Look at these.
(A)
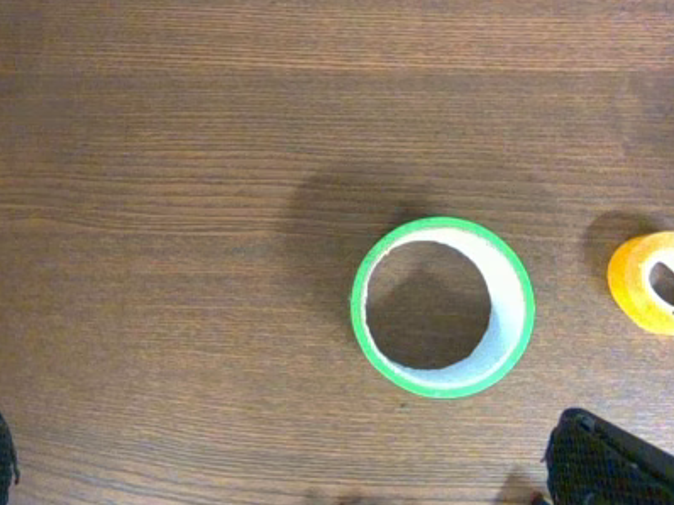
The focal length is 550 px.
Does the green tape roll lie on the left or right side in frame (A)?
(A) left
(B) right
(B) right
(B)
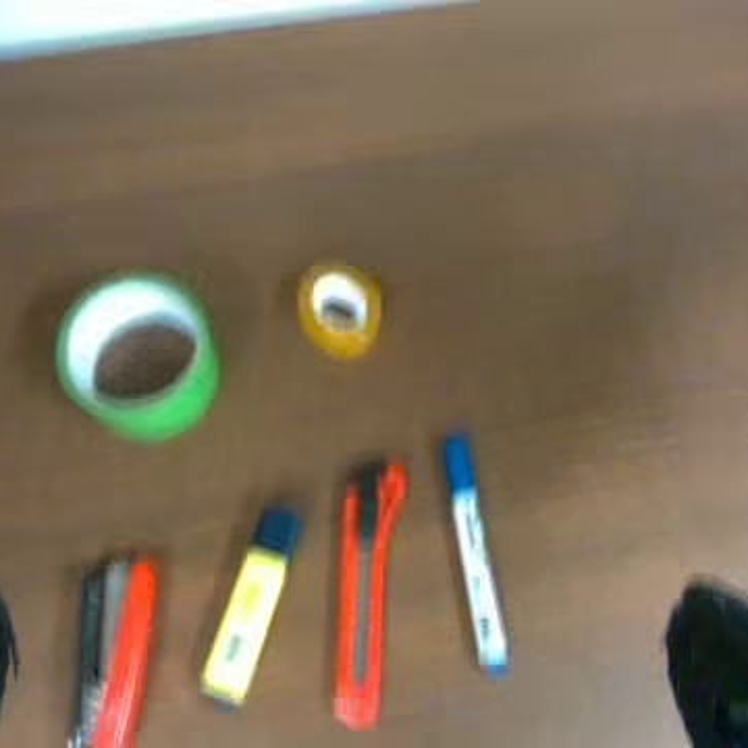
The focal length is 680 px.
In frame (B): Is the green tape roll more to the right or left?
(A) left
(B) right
(A) left
